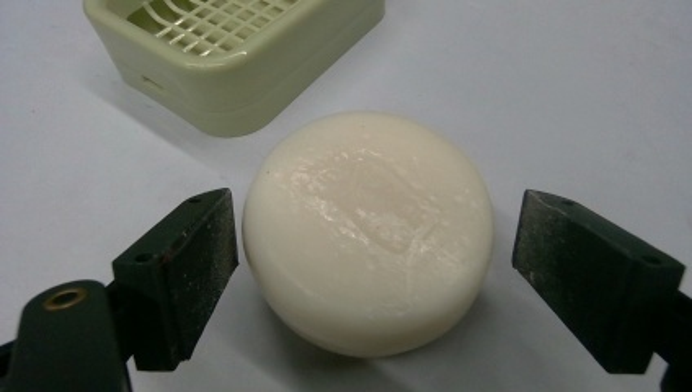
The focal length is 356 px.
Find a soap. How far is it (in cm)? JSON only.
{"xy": [369, 234], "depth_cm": 8.3}
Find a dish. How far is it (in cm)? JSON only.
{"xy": [237, 56], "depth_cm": 12.1}
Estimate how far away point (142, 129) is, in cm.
14.7
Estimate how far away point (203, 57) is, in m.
0.121
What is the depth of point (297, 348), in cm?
10.4
